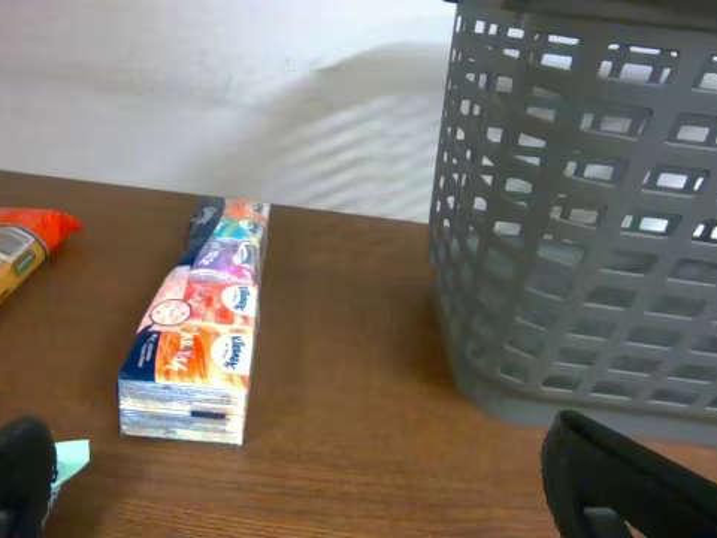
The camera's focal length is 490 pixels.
Is the green packet less than 9 centimetres away from the gripper tips or not? Return a boolean.
=> False
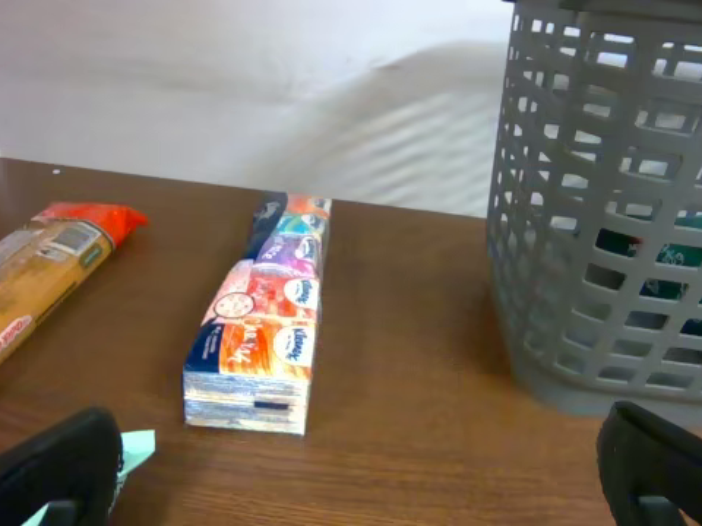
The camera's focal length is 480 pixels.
Is the green packet seen at column 138, row 439 less than 11 centimetres away from the gripper tips or not? Return a boolean.
=> False
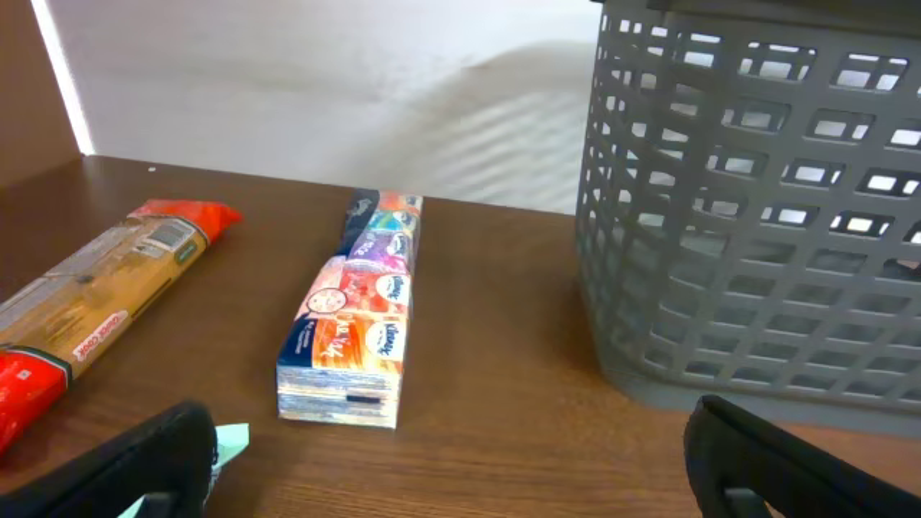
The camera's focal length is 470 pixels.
Is the green packet less than 10 centimetres away from the gripper tips or not? Return a boolean.
=> False
